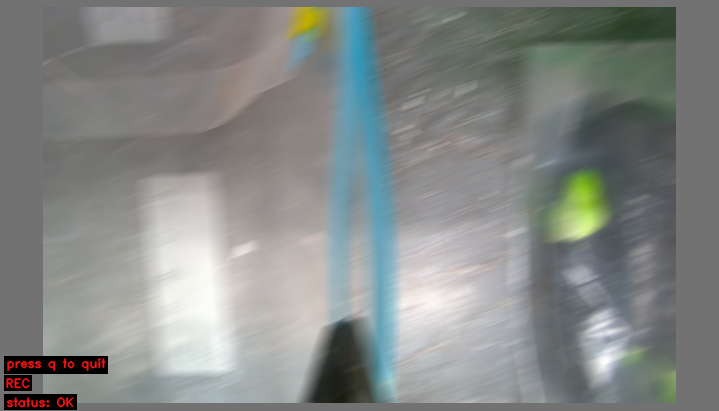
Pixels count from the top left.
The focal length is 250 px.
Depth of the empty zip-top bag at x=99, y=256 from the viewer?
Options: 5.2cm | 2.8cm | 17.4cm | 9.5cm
17.4cm
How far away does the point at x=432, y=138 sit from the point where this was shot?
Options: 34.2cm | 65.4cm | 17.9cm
17.9cm
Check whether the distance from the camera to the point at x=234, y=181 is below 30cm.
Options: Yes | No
Yes
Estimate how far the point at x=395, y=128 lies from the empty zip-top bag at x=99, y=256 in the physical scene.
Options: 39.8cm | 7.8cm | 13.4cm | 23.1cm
23.1cm
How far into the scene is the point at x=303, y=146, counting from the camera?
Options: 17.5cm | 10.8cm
17.5cm
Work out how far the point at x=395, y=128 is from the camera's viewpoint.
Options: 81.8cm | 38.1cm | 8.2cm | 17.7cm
17.7cm
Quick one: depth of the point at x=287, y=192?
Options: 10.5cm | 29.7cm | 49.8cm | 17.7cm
17.7cm
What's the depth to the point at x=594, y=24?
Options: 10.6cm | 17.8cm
17.8cm
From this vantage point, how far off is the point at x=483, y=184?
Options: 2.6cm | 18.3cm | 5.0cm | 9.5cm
18.3cm
